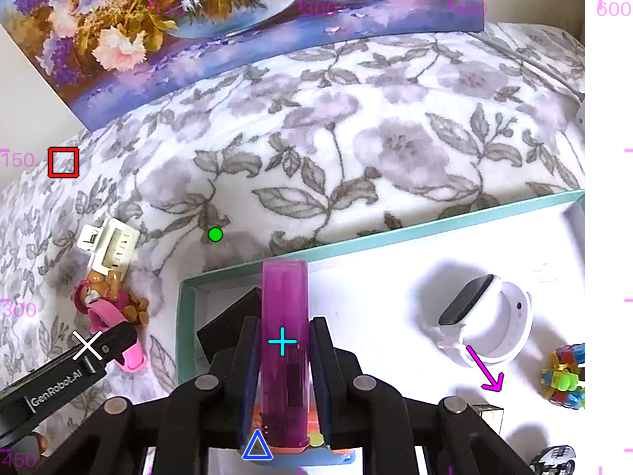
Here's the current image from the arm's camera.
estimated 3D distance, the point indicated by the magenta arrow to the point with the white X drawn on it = 23.7 centimetres
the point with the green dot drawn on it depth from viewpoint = 23.1 centimetres
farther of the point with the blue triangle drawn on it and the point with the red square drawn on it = the point with the red square drawn on it
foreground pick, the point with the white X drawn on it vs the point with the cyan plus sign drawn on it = the point with the cyan plus sign drawn on it
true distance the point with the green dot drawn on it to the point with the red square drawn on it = 40.1 centimetres
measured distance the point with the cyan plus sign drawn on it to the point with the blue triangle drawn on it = 9.3 centimetres
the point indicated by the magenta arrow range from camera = 13.3 centimetres
